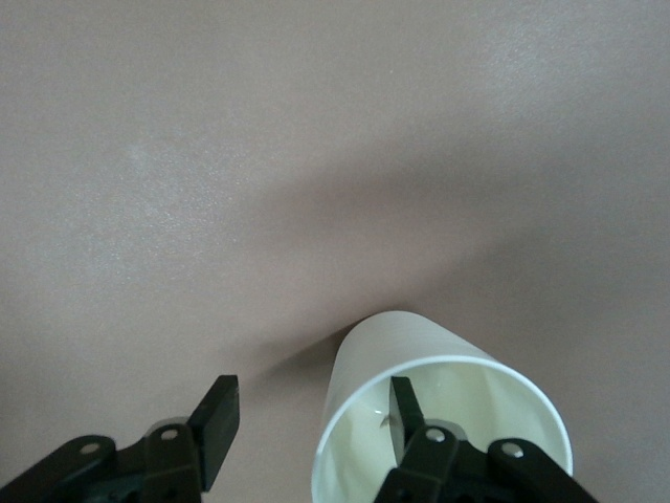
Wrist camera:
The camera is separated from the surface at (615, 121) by 18.7 cm.
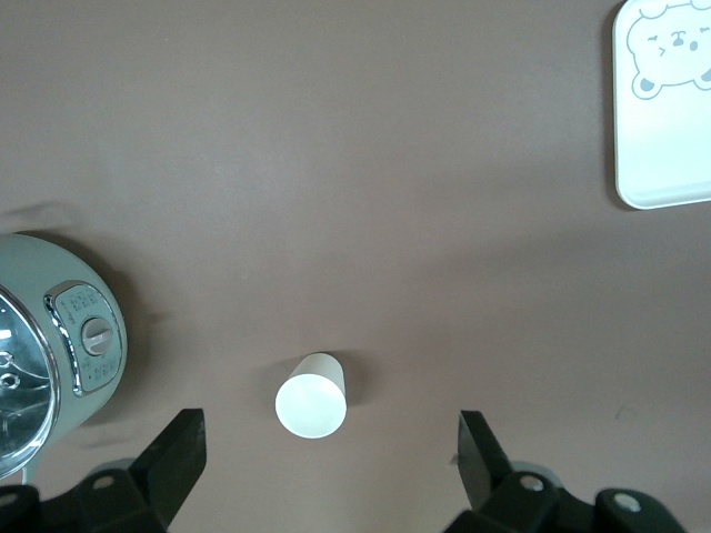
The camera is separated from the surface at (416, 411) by 54.9 cm.
